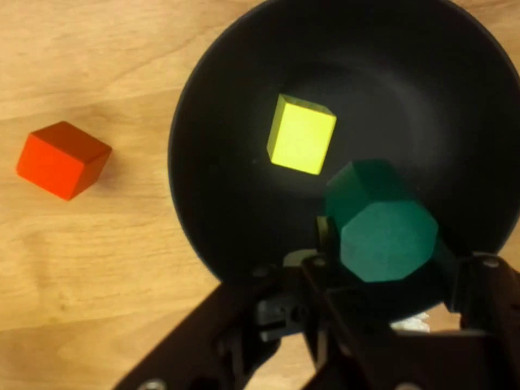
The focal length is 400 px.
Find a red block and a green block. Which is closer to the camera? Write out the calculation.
Red block: at (64, 155), depth ≈ 22.1 cm
Green block: at (387, 228), depth ≈ 14.4 cm
Compare the depths: 14.4 < 22.1
Closer: green block
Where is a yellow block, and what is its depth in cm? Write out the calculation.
Location: (303, 125)
Endpoints: (291, 168), (309, 102)
Size in the image = √((309 − 291)² + (168 − 102)²) = 68 px
True size ≈ 3.7 cm
Distance = focal length × true size ÷ size in the image = 400 × 3.7 ÷ 68 = 21.8 cm
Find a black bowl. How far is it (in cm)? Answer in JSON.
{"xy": [397, 61], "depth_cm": 21.7}
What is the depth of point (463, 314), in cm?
13.3
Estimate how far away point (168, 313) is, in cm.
30.1
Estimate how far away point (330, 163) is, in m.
0.250
